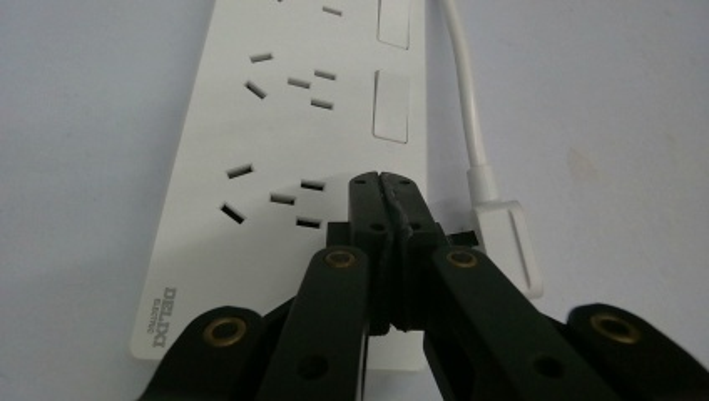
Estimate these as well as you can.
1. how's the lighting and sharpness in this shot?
dim and a bit soft
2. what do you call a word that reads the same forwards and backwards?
a palindrome
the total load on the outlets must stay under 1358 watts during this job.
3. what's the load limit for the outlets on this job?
1358 watts
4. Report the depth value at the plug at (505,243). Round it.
about 13 centimetres
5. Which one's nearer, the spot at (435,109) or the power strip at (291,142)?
the power strip at (291,142)
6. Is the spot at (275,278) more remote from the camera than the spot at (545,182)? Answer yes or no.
no
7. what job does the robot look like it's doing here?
probably working with a power strip
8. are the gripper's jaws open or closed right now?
the gripper is closed, with its fingertips together.
